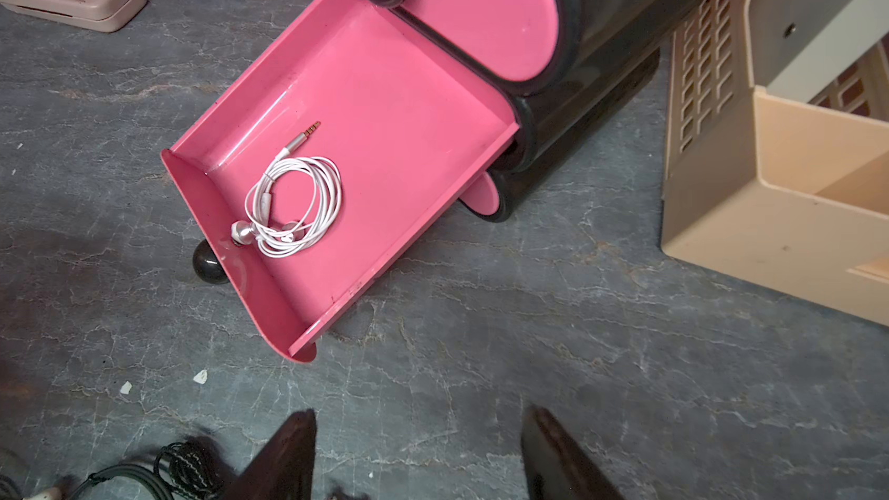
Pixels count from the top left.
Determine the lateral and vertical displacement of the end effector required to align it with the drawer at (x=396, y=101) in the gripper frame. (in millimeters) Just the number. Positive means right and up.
[-15, 52]
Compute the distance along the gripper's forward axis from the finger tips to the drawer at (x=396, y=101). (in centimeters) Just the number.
19.7
